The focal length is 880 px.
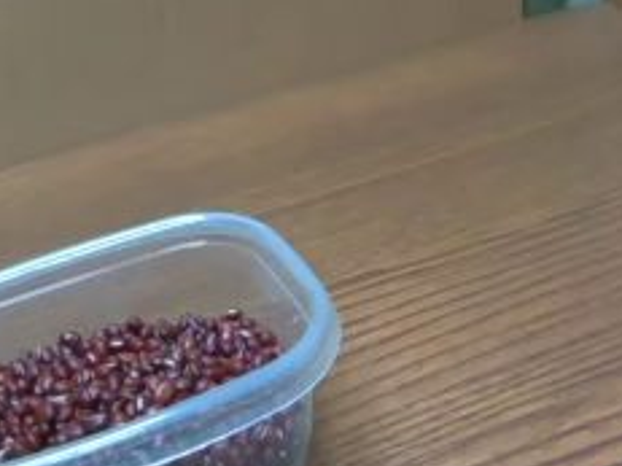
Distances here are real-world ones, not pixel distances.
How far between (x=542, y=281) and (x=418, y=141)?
0.526 ft

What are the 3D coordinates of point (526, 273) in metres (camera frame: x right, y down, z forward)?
(0.098, 0.018, 0.425)

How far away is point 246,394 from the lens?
270mm

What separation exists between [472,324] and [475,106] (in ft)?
0.743

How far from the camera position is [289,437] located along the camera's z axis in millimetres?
300

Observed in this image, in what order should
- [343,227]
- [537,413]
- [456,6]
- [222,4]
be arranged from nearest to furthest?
[537,413], [343,227], [222,4], [456,6]

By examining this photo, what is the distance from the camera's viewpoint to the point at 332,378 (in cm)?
37.6

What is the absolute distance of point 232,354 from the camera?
13.32 inches

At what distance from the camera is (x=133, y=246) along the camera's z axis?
352 millimetres

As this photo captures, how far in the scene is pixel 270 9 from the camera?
0.630 m

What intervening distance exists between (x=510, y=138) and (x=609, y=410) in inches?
9.00

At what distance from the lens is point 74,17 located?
575 millimetres

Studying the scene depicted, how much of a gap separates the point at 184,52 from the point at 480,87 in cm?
20.7

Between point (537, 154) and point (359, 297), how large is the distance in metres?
0.163

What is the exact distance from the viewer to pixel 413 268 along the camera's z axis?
1.440 feet

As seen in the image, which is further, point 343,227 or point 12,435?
point 343,227

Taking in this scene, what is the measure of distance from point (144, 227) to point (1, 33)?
0.282 metres

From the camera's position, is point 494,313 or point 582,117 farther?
point 582,117

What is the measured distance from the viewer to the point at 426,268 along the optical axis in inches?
17.24

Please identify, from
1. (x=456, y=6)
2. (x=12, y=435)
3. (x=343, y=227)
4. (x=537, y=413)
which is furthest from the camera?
(x=456, y=6)

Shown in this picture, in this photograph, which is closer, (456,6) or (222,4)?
(222,4)

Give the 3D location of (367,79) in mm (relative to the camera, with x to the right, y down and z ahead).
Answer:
(40, -113, 647)

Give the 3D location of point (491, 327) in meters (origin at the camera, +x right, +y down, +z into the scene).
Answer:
(0.076, 0.040, 0.395)
